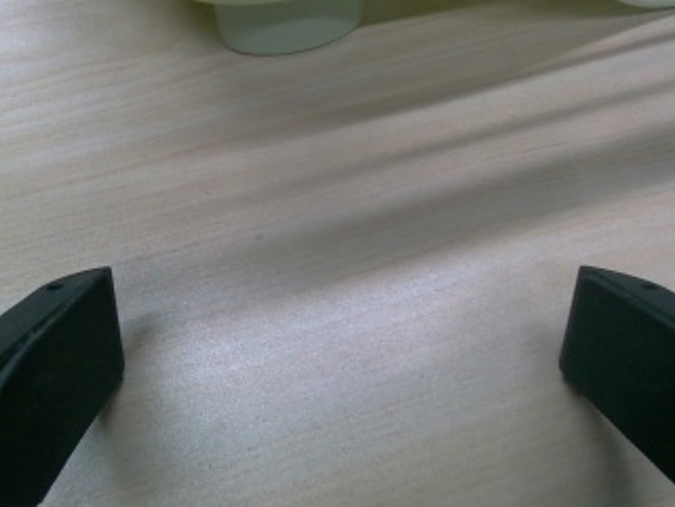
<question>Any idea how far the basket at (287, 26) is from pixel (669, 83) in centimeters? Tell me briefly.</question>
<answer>The distance is about 11.8 centimetres.</answer>
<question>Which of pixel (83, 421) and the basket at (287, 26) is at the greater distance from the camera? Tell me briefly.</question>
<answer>The basket at (287, 26) is the farther one.</answer>
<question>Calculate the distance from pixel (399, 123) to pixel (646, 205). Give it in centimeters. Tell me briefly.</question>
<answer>That's roughly 6.9 centimetres.</answer>
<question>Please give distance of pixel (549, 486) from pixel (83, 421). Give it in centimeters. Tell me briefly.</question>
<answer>About 9.0 centimetres.</answer>
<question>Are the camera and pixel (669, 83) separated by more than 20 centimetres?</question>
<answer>No</answer>
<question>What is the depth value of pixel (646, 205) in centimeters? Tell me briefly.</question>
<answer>12.8 centimetres or so.</answer>
